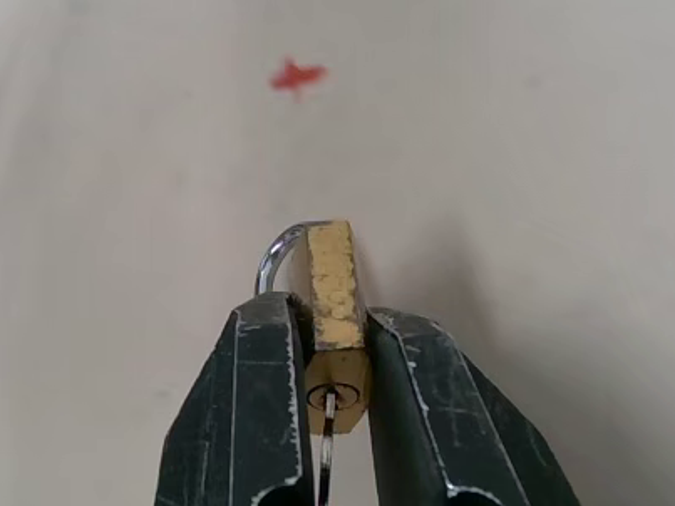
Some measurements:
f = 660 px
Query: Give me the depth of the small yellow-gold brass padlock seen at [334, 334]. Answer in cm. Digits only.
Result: 9.4
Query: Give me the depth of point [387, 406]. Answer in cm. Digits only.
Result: 8.4
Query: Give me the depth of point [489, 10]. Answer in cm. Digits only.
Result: 12.8
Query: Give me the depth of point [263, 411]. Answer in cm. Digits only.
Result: 6.7
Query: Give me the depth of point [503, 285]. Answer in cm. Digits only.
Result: 11.1
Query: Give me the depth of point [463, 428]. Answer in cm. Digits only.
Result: 7.1
